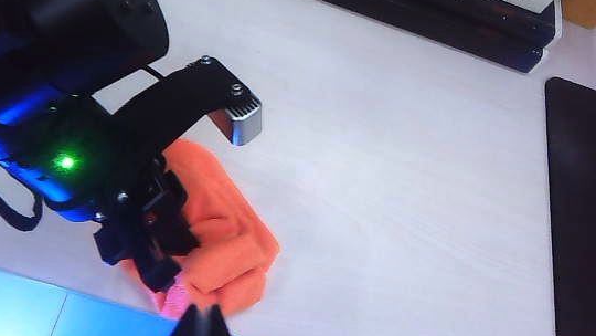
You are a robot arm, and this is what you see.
<question>Check the distance from my fingertips to the rag at column 222, row 238.</question>
<answer>~10.2 inches.</answer>
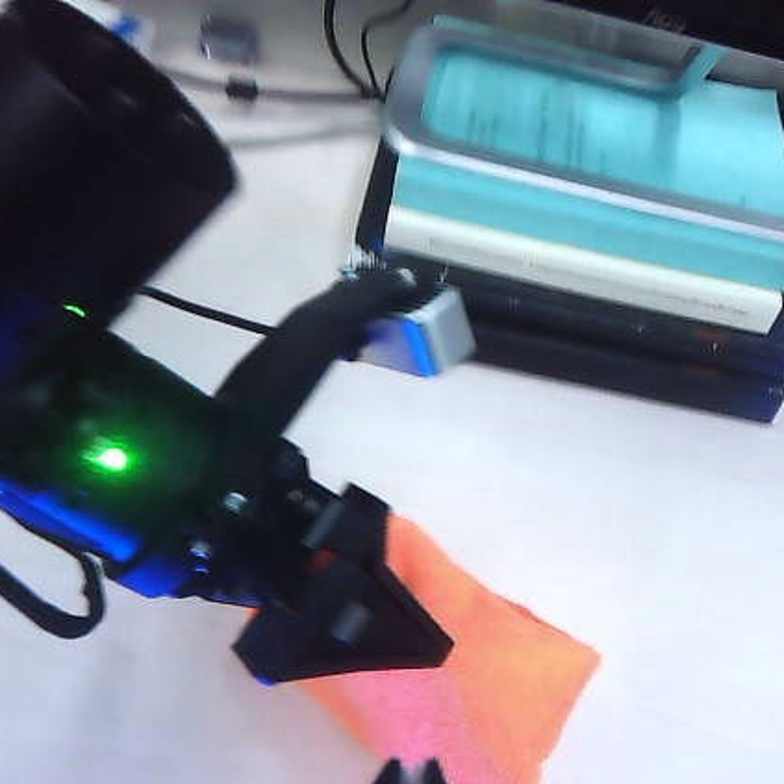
<question>Check the distance from my fingertips to the rag at column 469, row 695.</question>
<answer>~12.1 inches.</answer>
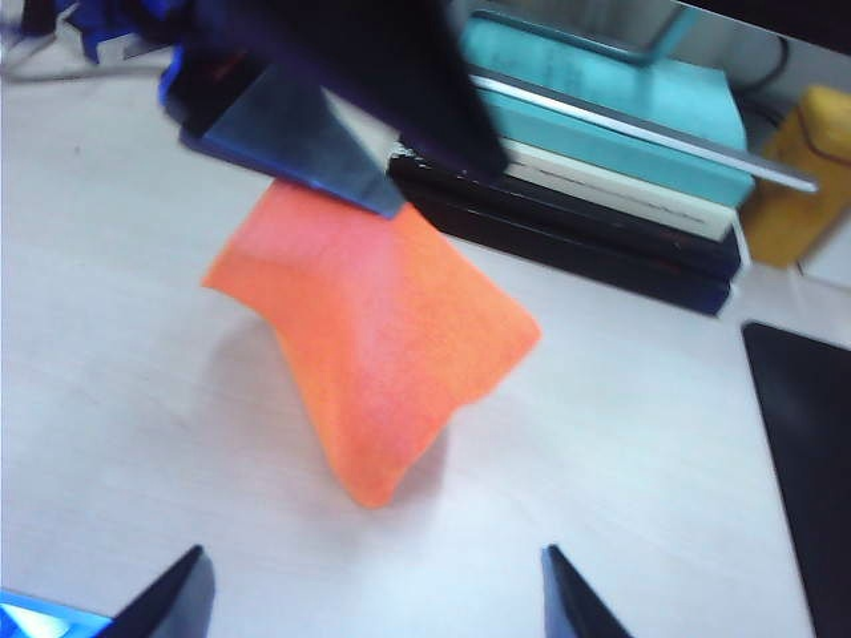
<question>Check the distance from my fingertips to the rag at column 379, row 334.</question>
<answer>~6.8 inches.</answer>
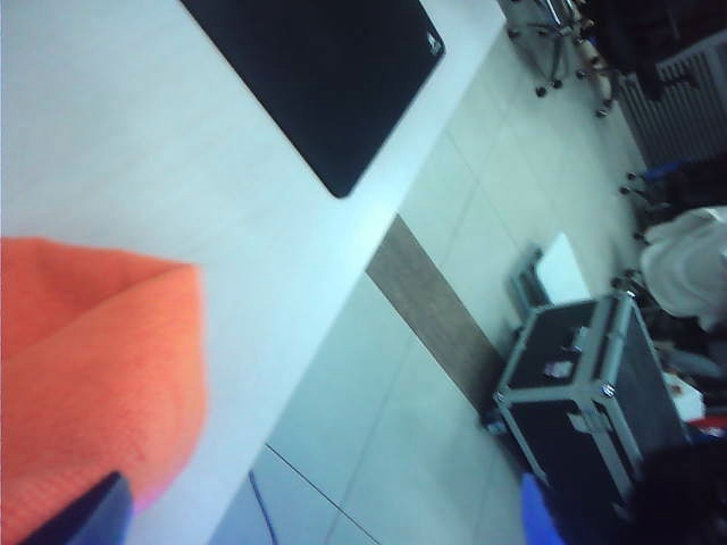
<question>Check the distance from my fingertips to the rag at column 97, row 376.</question>
<answer>~6.1 inches.</answer>
